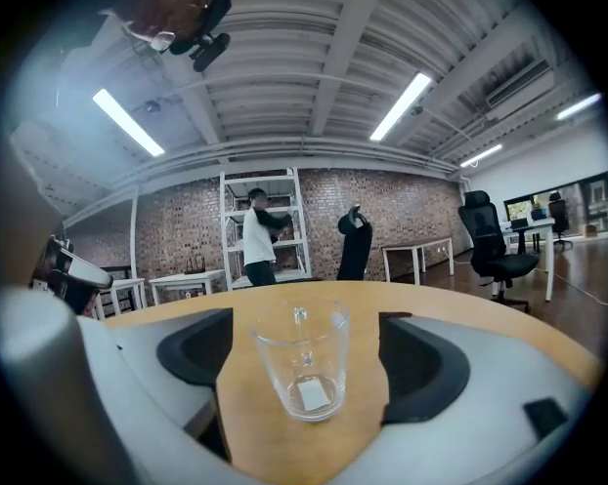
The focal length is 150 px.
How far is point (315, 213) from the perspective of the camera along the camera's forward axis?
241.6 cm

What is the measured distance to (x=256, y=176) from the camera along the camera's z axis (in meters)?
2.348

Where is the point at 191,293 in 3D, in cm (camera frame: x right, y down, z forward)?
(-183.3, 83.6, 199.9)

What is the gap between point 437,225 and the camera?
2.837 meters

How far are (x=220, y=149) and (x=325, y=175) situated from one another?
1808 mm

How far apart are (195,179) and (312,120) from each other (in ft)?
7.225

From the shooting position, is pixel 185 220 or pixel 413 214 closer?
pixel 185 220

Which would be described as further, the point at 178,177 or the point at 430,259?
the point at 430,259

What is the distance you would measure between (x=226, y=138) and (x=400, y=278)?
4035mm

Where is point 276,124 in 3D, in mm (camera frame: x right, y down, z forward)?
(-454, -1903, 1964)

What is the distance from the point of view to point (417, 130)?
179.3 cm

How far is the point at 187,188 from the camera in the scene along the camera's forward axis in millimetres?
2131

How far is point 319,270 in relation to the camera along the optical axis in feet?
7.672

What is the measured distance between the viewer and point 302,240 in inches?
68.50

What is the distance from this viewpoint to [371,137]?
1.708m

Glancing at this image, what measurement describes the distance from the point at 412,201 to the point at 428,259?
134.8 centimetres

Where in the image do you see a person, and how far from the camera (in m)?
(256, 239), 1.286 m

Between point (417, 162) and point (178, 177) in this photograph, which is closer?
point (178, 177)

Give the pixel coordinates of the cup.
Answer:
(301, 370)
